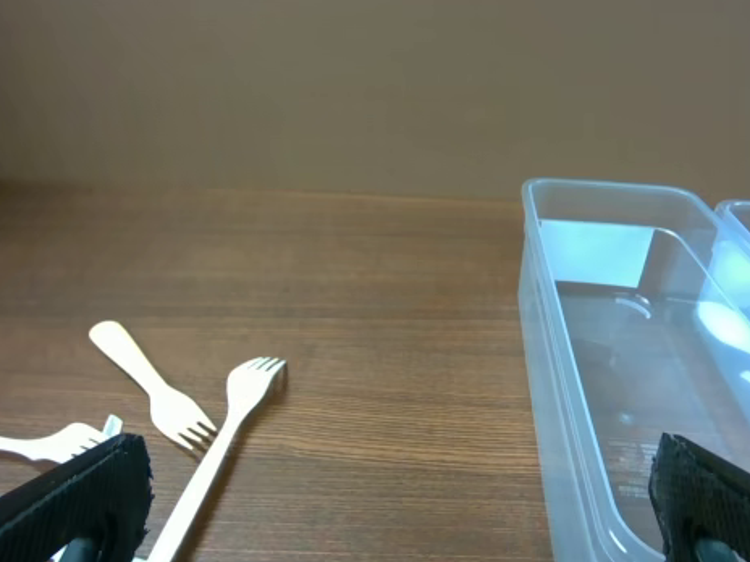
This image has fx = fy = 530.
<question>Before grasping the white plastic fork @ (181,420), should you move the gripper right?</question>
<answer>No</answer>
<question>How far to go forward till I'm level with the white plastic fork @ (181,420)?</question>
<answer>170 millimeters</answer>
